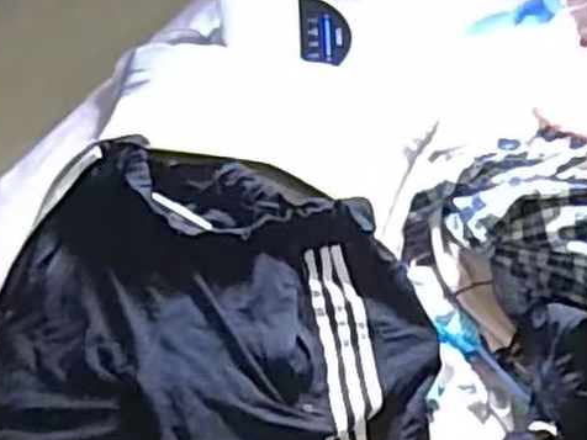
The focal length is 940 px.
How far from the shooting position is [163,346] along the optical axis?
35.20 inches

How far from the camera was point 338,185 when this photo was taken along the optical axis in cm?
108.2

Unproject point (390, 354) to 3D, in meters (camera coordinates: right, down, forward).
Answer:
(0.100, 0.136, 0.947)

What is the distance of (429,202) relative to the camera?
1.036m

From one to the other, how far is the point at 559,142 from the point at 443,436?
339 mm

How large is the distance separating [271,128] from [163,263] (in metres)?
0.267

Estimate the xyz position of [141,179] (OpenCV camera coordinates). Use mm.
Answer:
(-147, -40, 947)

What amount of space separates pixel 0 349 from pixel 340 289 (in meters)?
0.332

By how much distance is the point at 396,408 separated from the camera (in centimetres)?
93.2

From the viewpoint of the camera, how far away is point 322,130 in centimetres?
111.9

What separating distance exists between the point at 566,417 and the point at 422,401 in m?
0.142

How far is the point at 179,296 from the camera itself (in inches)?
36.03

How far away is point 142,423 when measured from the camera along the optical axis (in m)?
0.862

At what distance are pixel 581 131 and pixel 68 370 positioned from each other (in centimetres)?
57.7

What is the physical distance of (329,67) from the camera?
1.214 m

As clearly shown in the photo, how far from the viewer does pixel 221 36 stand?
1257 millimetres

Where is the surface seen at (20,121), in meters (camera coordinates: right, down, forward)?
(-0.507, -0.186, 1.831)
